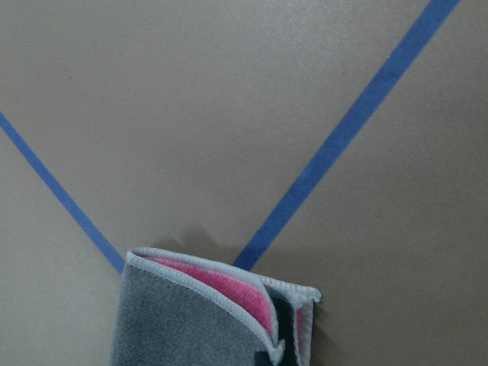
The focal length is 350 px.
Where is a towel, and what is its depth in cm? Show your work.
Pixel: (191, 310)
Endpoints: (118, 304), (311, 336)
Span in the image = √((311 - 118)² + (336 - 304)²) = 196 px
True span ≈ 10.9 cm
Distance = focal length · true span / span in the image = 350 · 10.9 / 196 = 19.5 cm
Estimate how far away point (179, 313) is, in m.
0.19
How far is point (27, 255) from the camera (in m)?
0.28
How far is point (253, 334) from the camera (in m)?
0.17
